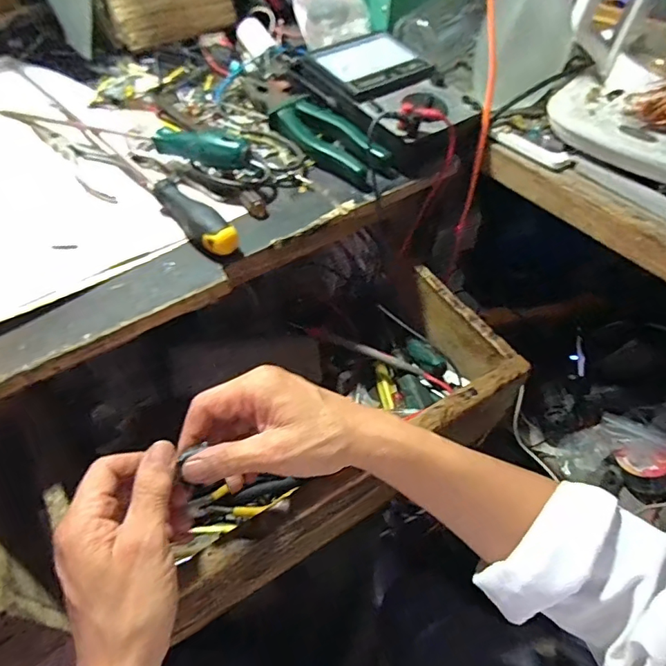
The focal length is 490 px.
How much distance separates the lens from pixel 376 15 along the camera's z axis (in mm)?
583

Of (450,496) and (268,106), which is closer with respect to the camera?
(450,496)

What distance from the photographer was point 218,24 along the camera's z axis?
0.59 metres

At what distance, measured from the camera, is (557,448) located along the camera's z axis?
0.70 metres

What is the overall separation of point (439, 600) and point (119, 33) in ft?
2.39

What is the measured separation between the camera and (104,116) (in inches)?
19.46

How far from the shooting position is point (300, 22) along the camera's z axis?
573mm

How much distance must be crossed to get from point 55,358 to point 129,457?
89 mm

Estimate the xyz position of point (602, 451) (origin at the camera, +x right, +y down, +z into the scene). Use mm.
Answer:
(369, 163, 680)

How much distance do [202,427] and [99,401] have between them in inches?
7.32

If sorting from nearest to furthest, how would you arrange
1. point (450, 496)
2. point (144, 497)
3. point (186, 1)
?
point (144, 497) → point (450, 496) → point (186, 1)

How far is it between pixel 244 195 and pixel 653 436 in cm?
60.4

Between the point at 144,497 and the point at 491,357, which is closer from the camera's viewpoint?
the point at 144,497

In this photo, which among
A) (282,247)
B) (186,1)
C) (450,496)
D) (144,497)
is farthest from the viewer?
(186,1)

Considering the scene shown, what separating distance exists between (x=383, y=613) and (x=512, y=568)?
0.28m

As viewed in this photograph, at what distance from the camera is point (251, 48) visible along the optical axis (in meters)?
0.58

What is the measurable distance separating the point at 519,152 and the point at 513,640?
51.2 cm

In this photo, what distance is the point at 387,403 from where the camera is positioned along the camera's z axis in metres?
0.51

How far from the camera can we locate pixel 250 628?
1.700 feet

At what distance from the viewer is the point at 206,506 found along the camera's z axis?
1.431 ft

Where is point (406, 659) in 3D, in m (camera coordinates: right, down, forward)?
(0.079, 0.353, 0.532)

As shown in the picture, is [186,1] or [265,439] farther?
[186,1]

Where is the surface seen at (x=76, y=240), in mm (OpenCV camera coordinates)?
(-213, -77, 406)
